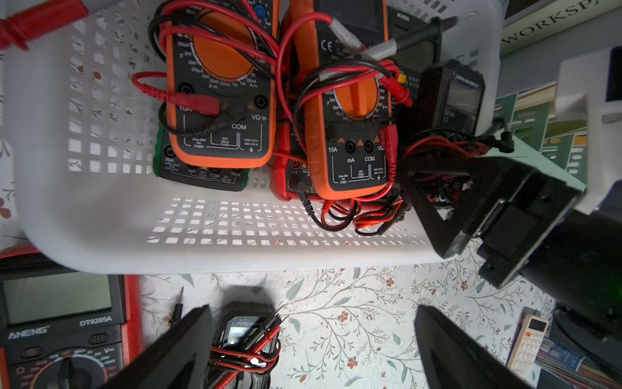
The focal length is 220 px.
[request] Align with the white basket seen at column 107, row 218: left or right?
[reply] left
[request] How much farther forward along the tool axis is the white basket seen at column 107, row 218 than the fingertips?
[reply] 53 millimetres
